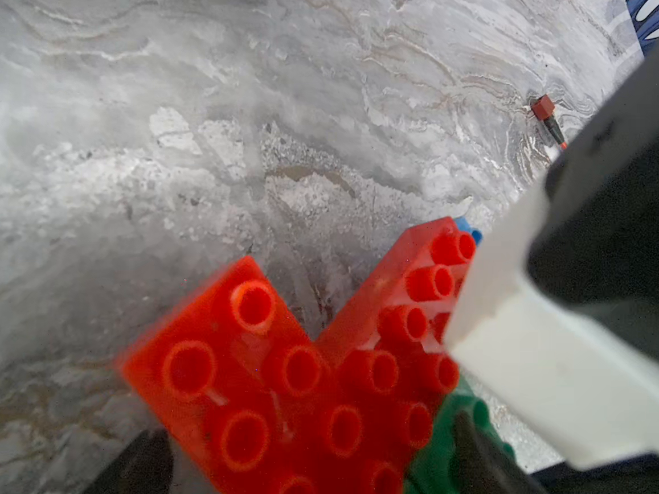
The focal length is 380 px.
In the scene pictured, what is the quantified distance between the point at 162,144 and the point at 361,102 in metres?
0.076

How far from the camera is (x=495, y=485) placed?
0.080 meters

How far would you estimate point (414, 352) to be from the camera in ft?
0.336

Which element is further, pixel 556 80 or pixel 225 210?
pixel 556 80

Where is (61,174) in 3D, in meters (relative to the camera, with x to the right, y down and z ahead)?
(-0.061, -0.016, 0.084)

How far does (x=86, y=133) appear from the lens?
0.088 meters

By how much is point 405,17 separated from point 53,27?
0.441ft

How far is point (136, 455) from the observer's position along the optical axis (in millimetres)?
80

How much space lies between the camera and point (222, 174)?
10.7 centimetres

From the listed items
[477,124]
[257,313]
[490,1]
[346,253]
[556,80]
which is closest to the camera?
[257,313]

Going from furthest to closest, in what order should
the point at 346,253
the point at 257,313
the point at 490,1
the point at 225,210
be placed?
the point at 490,1, the point at 346,253, the point at 225,210, the point at 257,313

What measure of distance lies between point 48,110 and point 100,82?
1.4 cm

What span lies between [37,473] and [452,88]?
0.624 feet

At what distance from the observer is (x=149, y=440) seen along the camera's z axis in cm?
8.6

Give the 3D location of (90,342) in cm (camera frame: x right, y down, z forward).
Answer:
(-5.3, 2.0, 8.3)

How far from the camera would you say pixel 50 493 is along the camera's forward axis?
0.075 metres

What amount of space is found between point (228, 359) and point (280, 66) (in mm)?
90

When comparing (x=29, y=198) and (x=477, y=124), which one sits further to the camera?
(x=477, y=124)

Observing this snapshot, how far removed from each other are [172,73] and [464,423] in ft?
0.377

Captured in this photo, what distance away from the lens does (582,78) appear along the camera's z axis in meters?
0.266

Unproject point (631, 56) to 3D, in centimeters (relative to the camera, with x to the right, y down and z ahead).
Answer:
(25.9, -15.3, 33.8)

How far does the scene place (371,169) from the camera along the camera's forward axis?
0.140 metres

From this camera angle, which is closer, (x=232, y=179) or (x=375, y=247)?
(x=232, y=179)
